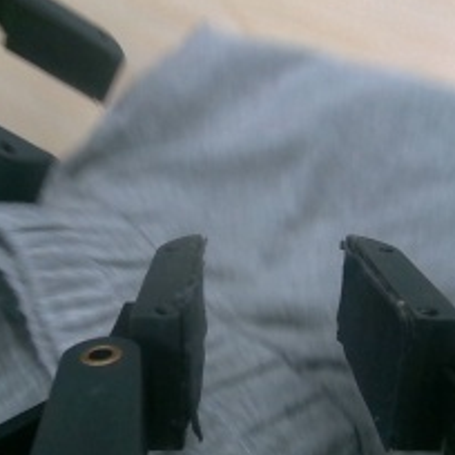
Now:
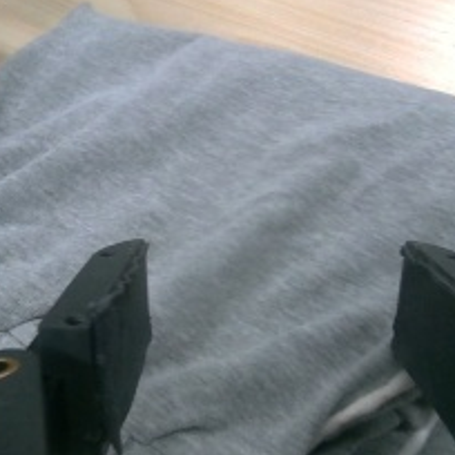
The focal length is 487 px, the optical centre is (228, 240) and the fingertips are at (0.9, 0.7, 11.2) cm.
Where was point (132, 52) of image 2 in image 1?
[246, 76]
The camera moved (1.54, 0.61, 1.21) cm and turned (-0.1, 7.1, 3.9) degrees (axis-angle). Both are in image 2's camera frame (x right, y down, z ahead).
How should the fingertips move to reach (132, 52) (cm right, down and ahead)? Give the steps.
Match in image 1: (246, 76)
Lens distortion: small
Without the rotation = (246, 76) rotated by (0.1, -7.1, -3.9) degrees = (174, 76)
Disparity in x = 174 − 132 = 42 px
Pixels from centre = 174 − 228 = -54 px
Depth = (focal length × move right − pixels from centre × move ahead) / disparity = (487 × 1.54 − (-54) × 1.21) / 42 = (749.98 − (-65.34)) / 42 = 815.32 / 42 = 19.4 cm
Right of the camera = (x − centre x) × depth / focal length = (132 − 228) × 19.4 / 487 = -3.8 cm
Down from the camera = (y − centre y) × depth / focal length = (52 − 240) × 19.4 / 487 = -7.5 cm
From the fingertips = (right, down, depth) − fingertips = (-3.8, -7.5, 19.4) − (0.9, 0.7, 11.2) = (-4.7, -8.2, 8.2) cm
If I closed now, would that point be between the fingertips? no
